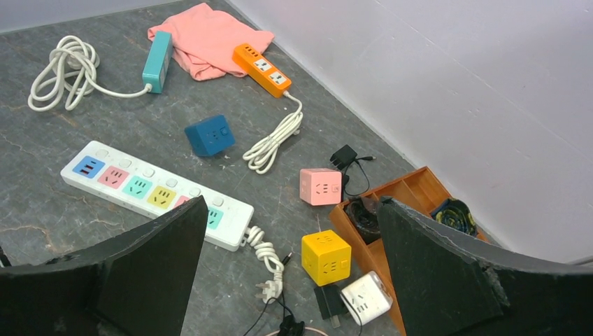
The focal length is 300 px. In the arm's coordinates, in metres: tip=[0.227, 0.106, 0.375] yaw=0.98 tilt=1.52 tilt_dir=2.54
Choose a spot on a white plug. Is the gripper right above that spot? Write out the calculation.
White plug: pixel (367, 300)
Going straight down, the gripper lands at: (226, 323)
Gap right in the picture: about 0.198 m
Gap up in the picture: about 0.030 m
Picture right, in the arm's axes = (cos(yaw), sin(yaw)) = (cos(0.98), sin(0.98)) = (0.557, 0.830)
Picture up, in the arm's axes = (-sin(yaw), cos(yaw)) = (-0.830, 0.557)
Move = gap right * picture right + gap up * picture up = 0.198 * (0.557, 0.830) + 0.030 * (-0.830, 0.557) = (0.085, 0.181) m
Target = tip + move = (0.227, 0.106) + (0.085, 0.181) = (0.312, 0.287) m
Length of the move = sqrt(0.085^2 + 0.181^2) = 0.200 m
Lined up (within 0.02 m)? 0.200 >= 0.02, so no
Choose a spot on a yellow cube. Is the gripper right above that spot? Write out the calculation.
Yellow cube: pixel (326, 250)
Going straight down, the gripper lands at: (226, 323)
Gap right in the picture: about 0.130 m
Gap up in the picture: about 0.095 m
Picture right, in the arm's axes = (cos(yaw), sin(yaw)) = (cos(0.98), sin(0.98)) = (0.557, 0.830)
Picture up, in the arm's axes = (-sin(yaw), cos(yaw)) = (-0.830, 0.557)
Move = gap right * picture right + gap up * picture up = 0.130 * (0.557, 0.830) + 0.095 * (-0.830, 0.557) = (-0.006, 0.161) m
Target = tip + move = (0.227, 0.106) + (-0.006, 0.161) = (0.221, 0.267) m
Length of the move = sqrt((-0.006)^2 + 0.161^2) = 0.161 m
Lined up (within 0.02 m)? 0.161 >= 0.02, so no
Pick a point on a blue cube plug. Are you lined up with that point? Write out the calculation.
Blue cube plug: pixel (210, 138)
Going straight down, the gripper lands at: (226, 323)
Gap right in the picture: about -0.070 m
Gap up in the picture: about 0.283 m
Picture right, in the arm's axes = (cos(yaw), sin(yaw)) = (cos(0.98), sin(0.98)) = (0.557, 0.830)
Picture up, in the arm's axes = (-sin(yaw), cos(yaw)) = (-0.830, 0.557)
Move = gap right * picture right + gap up * picture up = -0.070 * (0.557, 0.830) + 0.283 * (-0.830, 0.557) = (-0.274, 0.100) m
Target = tip + move = (0.227, 0.106) + (-0.274, 0.100) = (-0.047, 0.206) m
Length of the move = sqrt((-0.274)^2 + 0.100^2) = 0.292 m
Lined up (within 0.02 m)? 0.292 >= 0.02, so no
